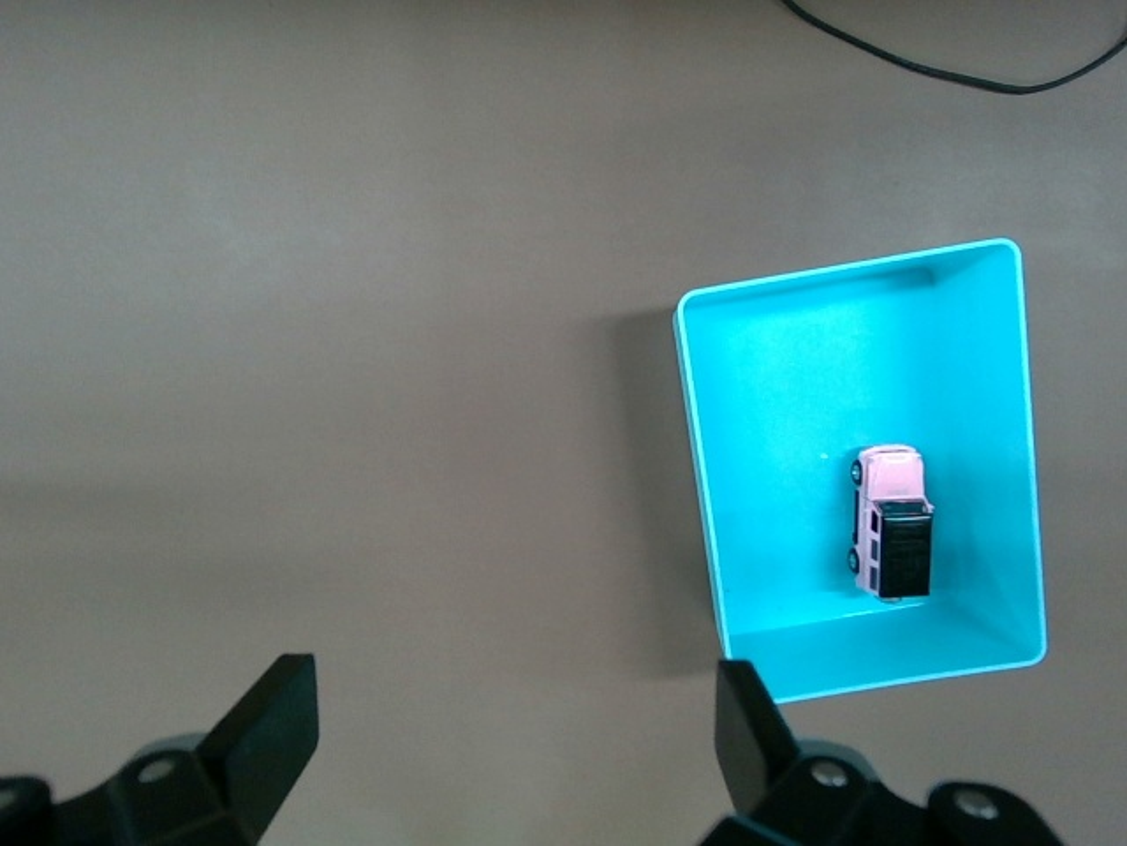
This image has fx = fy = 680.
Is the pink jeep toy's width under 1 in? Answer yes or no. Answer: no
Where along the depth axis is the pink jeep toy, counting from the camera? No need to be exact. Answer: 21 in
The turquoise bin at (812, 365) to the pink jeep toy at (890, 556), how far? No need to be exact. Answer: 6 in
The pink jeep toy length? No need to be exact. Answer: 5 in
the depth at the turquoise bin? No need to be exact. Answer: 22 in
